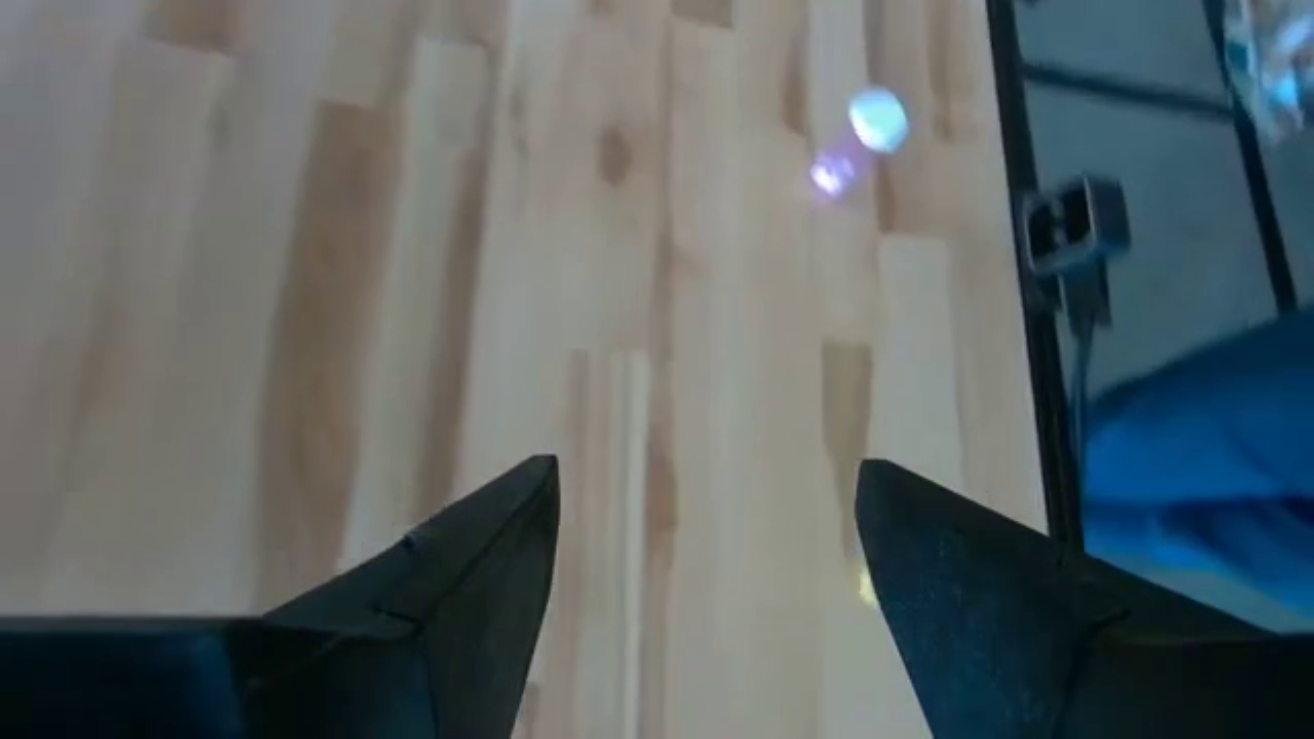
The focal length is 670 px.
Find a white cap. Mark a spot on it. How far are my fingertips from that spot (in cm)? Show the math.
Where the fingertips would meet: pixel (723, 492), depth ~ 11.0 cm
White cap: pixel (877, 115), depth ~ 33.0 cm
Ahead = object depth - fingertip depth = 33.0 - 11.0 = 22.0 cm
Right of the fingertips ~ 9.7 cm
Down from the fingertips ~ -14.8 cm
Total distance = sqrt(ahead**2 + right**2 + down**2) = sqrt(22.0**2 + 9.7**2 + (-14.8)**2) = 28.2 cm
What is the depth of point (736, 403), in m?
0.343
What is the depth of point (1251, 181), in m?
1.655
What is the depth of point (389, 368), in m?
0.308
